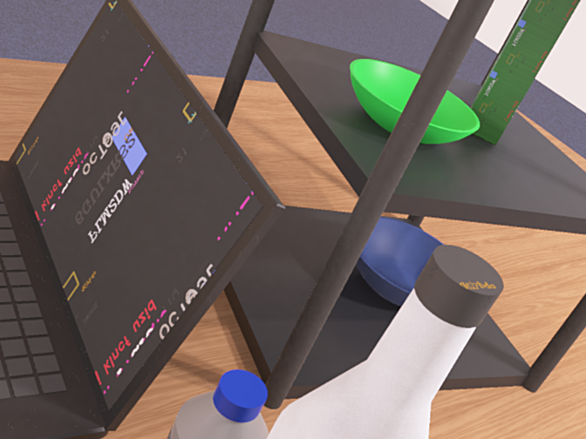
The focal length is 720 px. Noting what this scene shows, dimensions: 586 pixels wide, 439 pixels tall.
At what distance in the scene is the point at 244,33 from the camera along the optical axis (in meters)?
0.695

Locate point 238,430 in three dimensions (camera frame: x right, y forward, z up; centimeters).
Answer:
(-3.2, 42.8, -12.5)

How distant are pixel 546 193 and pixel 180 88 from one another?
327 millimetres

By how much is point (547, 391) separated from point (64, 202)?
53.2 cm

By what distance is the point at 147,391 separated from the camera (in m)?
0.569

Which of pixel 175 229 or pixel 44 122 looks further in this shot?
pixel 44 122

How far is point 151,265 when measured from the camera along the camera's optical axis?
52.3 cm

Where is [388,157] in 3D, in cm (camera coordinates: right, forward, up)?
(6.4, 48.0, 4.2)

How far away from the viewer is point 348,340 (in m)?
0.688

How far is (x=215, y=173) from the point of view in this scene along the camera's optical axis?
1.633 ft

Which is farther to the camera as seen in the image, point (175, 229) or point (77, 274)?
point (77, 274)

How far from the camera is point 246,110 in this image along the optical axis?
1082 millimetres

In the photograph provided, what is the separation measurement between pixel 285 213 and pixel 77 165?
275mm

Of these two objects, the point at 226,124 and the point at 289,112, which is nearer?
the point at 226,124

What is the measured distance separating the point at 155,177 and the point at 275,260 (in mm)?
235

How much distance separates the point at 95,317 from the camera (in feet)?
1.821

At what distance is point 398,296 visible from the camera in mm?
726
